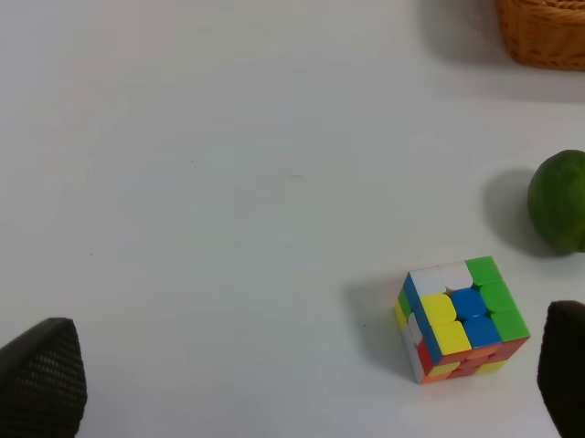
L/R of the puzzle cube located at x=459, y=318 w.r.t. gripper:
Right.
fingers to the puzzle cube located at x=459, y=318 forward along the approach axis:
5.3 in.
